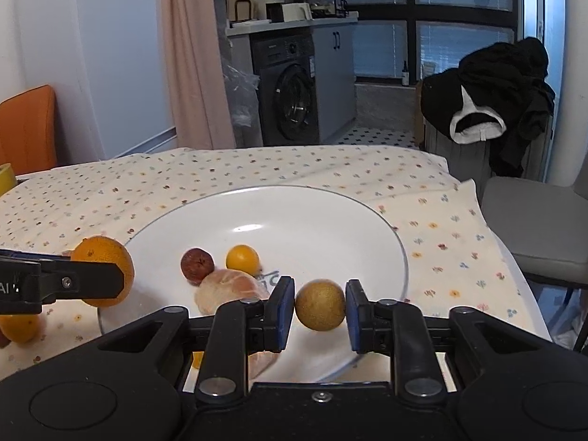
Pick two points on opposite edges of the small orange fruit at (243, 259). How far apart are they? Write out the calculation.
True size ≈ 2.4 cm
Endpoints: (227, 254), (259, 264)
Size in the image = sqrt((259 - 227)^2 + (264 - 254)^2) = 34 px
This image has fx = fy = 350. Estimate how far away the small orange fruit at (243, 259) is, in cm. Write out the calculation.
Depth = focal length * true size / size in the image = 350 * 2.4 / 34 = 24.7 cm
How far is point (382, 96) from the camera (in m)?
2.608
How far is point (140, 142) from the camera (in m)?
1.063
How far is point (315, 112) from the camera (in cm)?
212.9
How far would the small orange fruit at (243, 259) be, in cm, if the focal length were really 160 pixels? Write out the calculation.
Depth = focal length * true size / size in the image = 160 * 2.4 / 34 = 11.3 cm
